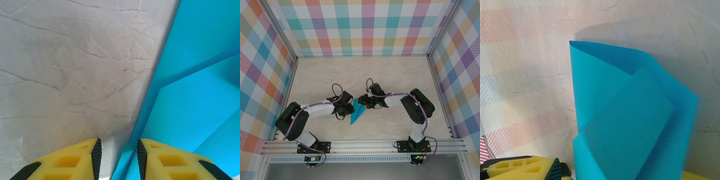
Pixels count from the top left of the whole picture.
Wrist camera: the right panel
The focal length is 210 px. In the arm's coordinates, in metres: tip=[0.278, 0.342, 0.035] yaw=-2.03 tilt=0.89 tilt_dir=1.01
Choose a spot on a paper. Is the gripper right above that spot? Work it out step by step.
Paper: at (631, 121)
Where the gripper would land: (598, 166)
Error right in the picture ~ 0.014 m
Error up in the picture ~ 0.028 m
Picture right, in the arm's axes = (cos(yaw), sin(yaw)) = (cos(-2.03), sin(-2.03)) = (-0.443, -0.896)
Picture up, in the arm's axes = (-sin(yaw), cos(yaw)) = (0.896, -0.443)
Move = error right * picture right + error up * picture up = 0.014 * (-0.443, -0.896) + 0.028 * (0.896, -0.443) = (0.019, -0.025) m
New position = tip + move = (0.278, 0.342) + (0.019, -0.025) = (0.297, 0.317) m
Distance to move = sqrt(0.019**2 + (-0.025)**2) = 0.031 m
Lined up (within 0.02 m)? 0.031 >= 0.02, so no
